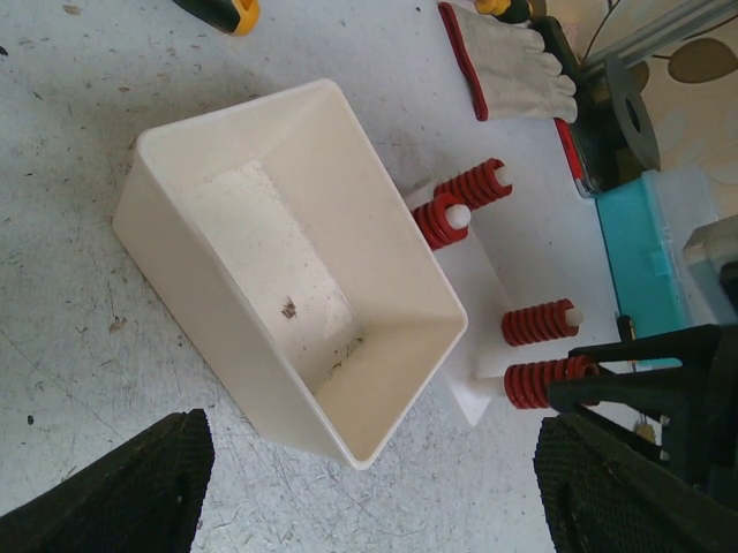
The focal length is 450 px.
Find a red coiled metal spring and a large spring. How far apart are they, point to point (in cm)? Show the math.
Red coiled metal spring: at (477, 187), depth ≈ 32.8 cm
Large spring: at (555, 319), depth ≈ 33.8 cm
Offset in the image plane ≈ 11.5 cm
Depth offset = 33.8 - 32.8 = 1.0 cm
Distance = √(offset in the image plane² + depth offset²) = √(11.5² + 1.0²) = 11.5 cm
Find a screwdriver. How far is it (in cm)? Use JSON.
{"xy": [232, 16], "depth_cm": 24.7}
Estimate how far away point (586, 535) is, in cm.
7.8
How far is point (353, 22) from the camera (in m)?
0.358
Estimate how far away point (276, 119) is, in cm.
21.2
